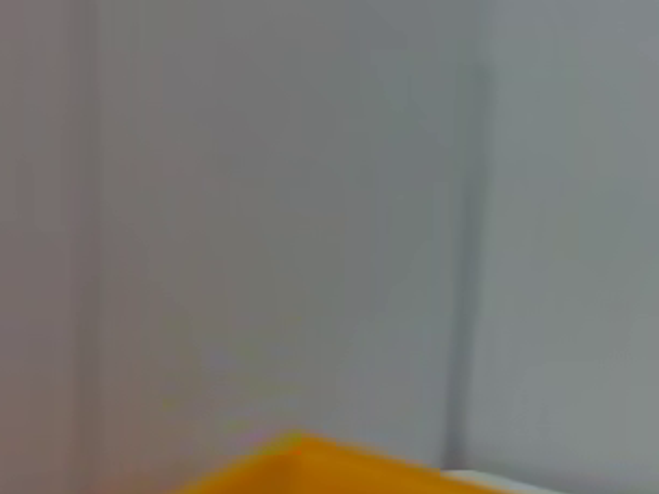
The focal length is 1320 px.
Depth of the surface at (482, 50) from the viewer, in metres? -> 0.821 metres, roughly.
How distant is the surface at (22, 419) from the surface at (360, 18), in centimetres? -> It's about 28.0 centimetres.
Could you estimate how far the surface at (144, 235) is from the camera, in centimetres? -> About 54.2 centimetres from the camera.
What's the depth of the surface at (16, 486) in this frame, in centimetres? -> Roughly 50.2 centimetres from the viewpoint.
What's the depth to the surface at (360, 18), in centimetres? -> It's roughly 67.0 centimetres from the lens.
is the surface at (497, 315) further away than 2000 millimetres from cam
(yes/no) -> No.
